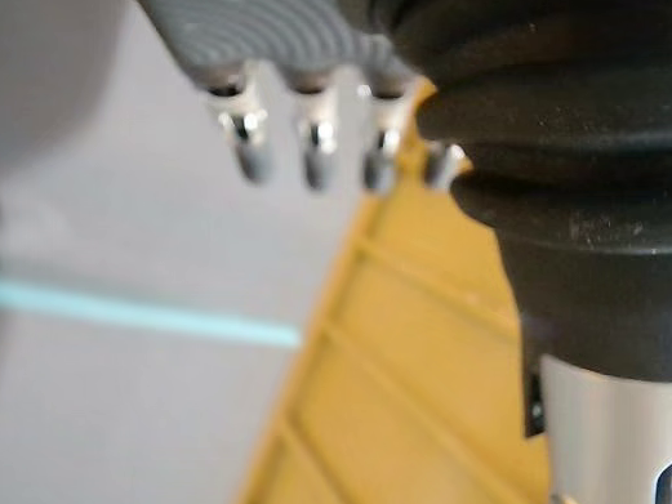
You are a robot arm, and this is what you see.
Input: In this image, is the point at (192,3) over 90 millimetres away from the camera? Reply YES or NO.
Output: NO.
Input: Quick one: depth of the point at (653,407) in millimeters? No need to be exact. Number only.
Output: 131
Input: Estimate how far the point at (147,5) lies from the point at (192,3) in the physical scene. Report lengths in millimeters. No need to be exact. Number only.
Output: 11
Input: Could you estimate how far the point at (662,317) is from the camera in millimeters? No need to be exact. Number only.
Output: 109
